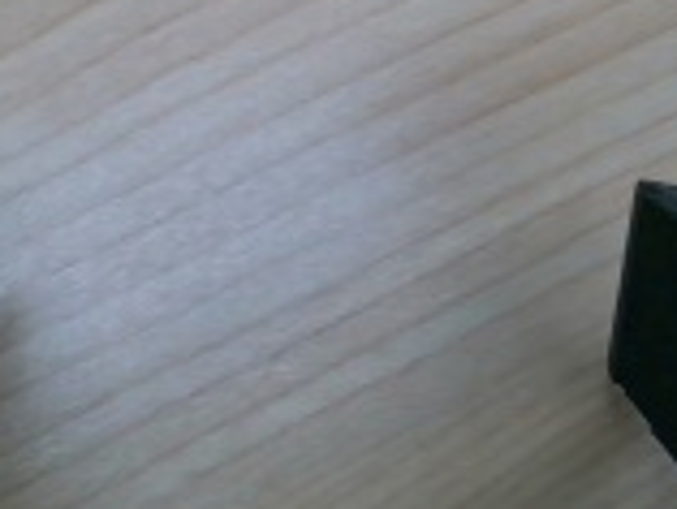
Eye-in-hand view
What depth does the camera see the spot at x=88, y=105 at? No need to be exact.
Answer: 117mm.
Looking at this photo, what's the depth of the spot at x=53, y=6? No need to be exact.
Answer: 122mm.
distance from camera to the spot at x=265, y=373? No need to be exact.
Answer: 108mm.
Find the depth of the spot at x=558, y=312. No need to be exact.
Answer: 116mm.
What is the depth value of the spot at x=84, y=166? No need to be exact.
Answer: 114mm.
